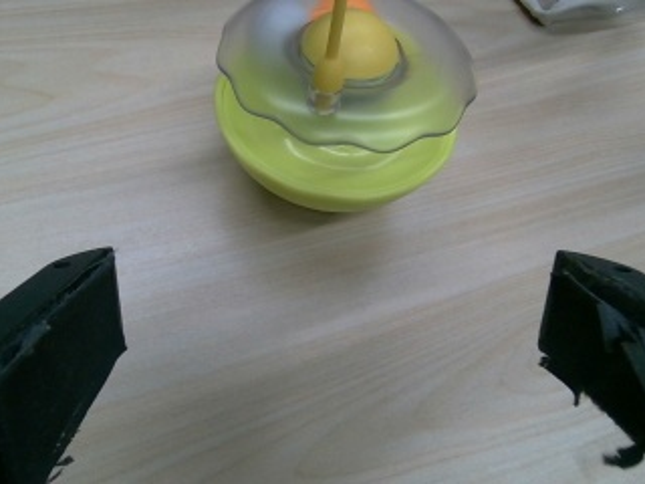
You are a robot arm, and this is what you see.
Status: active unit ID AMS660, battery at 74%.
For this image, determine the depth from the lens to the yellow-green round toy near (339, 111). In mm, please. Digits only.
133

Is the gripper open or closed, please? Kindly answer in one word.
Open

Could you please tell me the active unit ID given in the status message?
AMS660

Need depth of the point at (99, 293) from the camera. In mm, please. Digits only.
81

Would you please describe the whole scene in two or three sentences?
A rounded lime-green object with a translucent, wavy-edged top and yellow and orange parts sits on a pale wood-grain surface. Two dark gripper fingers with ragged edges reach in from the left and right sides. Part of a shiny greyish item is visible in the top right corner.

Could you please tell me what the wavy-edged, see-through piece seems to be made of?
Clear plastic

